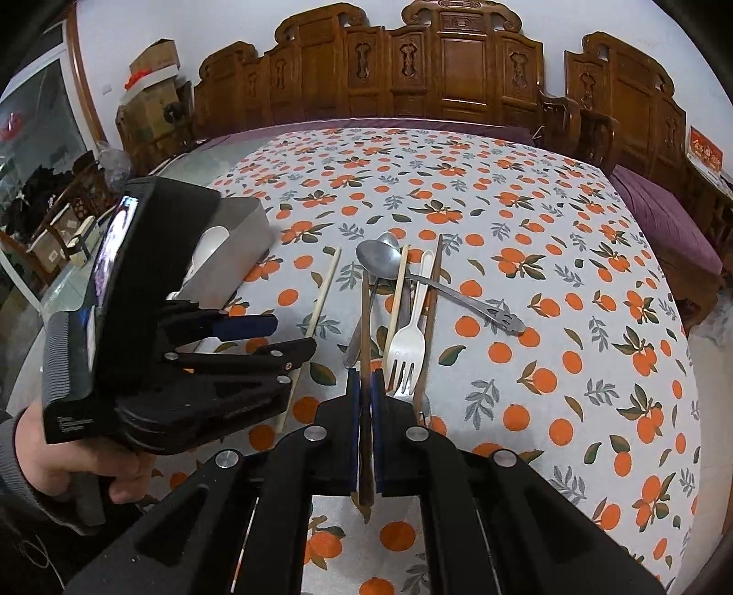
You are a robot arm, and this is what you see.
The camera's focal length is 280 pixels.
Q1. In three-dimensional space, how far apart are the spot at (592,251) and the spot at (255,489)? Use centimetres. No need to be exact.
A1. 38 cm.

Q2. The spot at (255,489) closer than the spot at (233,163)?
A2. Yep.

Q3. the spot at (598,264) vs the spot at (406,549), which is further away
A3. The spot at (598,264).

